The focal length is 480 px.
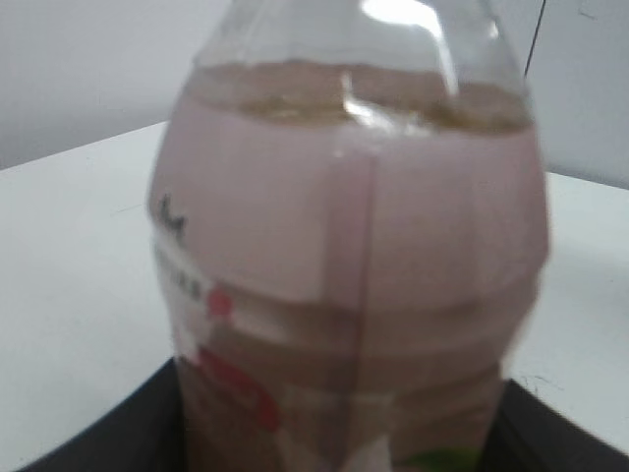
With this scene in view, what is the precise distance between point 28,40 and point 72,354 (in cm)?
36.0

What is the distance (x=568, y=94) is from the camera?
1.469ft

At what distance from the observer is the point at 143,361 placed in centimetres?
24.5

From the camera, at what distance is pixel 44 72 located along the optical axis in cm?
48.8

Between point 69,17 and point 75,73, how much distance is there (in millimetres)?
55

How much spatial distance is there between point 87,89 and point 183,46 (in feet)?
0.415

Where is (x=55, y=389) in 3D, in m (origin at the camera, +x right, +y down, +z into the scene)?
(-0.120, 0.079, 0.226)

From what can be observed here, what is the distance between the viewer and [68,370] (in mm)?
236

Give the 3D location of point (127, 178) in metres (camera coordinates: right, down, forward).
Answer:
(-0.165, -0.037, 0.429)

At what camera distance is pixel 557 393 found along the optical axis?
0.783 feet

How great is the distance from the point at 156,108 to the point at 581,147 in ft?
1.554

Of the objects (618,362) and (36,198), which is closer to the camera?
(618,362)

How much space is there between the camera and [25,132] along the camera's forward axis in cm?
49.4

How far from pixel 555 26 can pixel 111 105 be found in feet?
1.517

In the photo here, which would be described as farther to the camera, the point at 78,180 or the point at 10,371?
the point at 78,180

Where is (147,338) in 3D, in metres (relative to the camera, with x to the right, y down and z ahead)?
(-0.089, 0.063, 0.259)

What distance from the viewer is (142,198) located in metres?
0.398

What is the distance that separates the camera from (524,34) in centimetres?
44.4

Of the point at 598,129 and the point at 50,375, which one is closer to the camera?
the point at 50,375

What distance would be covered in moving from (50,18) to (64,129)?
11.2 centimetres

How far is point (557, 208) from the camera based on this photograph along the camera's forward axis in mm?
414
